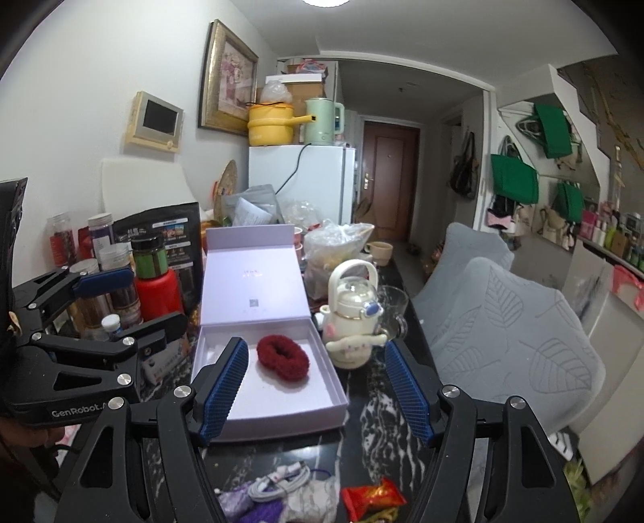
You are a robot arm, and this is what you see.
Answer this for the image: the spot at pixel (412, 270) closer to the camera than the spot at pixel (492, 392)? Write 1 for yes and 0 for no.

0

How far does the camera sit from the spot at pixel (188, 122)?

Approximately 26.6 inches.

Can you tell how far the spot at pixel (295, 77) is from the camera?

Approximately 40.0 inches.

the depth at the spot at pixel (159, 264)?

Approximately 15.6 inches.

